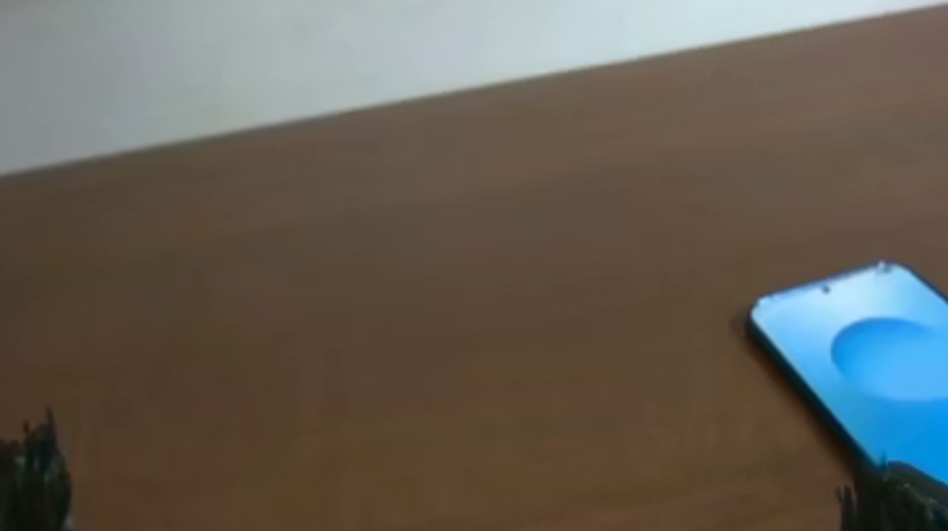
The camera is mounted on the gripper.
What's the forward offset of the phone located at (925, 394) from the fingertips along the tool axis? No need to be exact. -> About 17cm
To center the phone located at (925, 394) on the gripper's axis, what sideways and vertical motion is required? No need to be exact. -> Right by 16cm; down by 12cm
